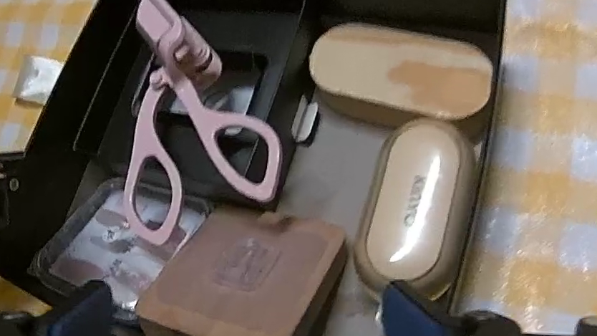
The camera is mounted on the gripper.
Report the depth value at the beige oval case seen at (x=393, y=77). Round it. 9in
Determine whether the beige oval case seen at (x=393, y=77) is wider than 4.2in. no
